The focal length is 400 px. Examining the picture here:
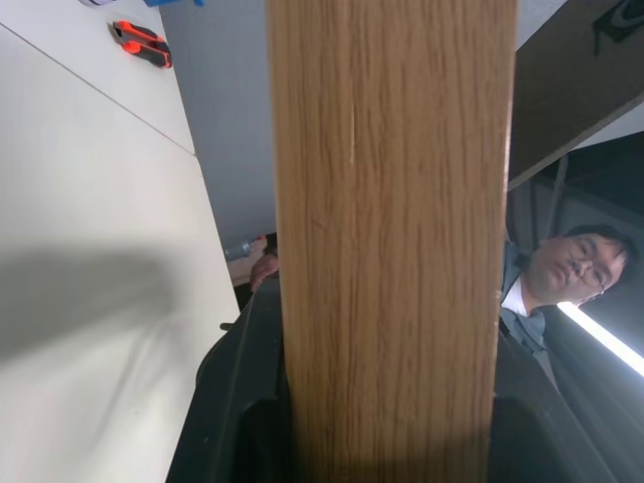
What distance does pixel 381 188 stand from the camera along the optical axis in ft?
0.17

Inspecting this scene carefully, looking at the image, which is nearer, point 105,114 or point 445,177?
point 445,177

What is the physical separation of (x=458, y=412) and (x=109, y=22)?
0.46m

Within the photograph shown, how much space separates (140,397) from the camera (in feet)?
0.86

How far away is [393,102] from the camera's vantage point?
51mm

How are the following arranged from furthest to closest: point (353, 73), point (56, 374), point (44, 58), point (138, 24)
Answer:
point (138, 24) > point (44, 58) > point (56, 374) > point (353, 73)

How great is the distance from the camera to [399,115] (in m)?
0.05

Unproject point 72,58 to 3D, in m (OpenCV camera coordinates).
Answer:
(-0.188, -0.140, 0.295)

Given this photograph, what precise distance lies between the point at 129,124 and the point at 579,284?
1.00 m

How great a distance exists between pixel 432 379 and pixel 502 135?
3.5 cm

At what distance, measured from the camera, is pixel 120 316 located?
0.866 ft

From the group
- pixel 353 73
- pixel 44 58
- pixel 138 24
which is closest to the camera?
pixel 353 73

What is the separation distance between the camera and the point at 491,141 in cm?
5.2

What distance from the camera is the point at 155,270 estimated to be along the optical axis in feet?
1.09

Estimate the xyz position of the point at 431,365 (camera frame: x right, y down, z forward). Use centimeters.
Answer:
(1.5, 1.7, 5.4)

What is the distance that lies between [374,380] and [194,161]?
0.53m

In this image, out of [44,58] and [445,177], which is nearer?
[445,177]

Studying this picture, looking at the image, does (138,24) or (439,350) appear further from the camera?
(138,24)

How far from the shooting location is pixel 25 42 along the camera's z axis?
0.24 metres

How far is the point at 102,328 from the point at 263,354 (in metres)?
0.22

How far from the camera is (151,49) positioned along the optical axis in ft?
1.42

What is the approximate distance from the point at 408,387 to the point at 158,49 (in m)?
0.51

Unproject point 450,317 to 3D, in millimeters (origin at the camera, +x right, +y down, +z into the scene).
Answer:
(18, 10, 54)
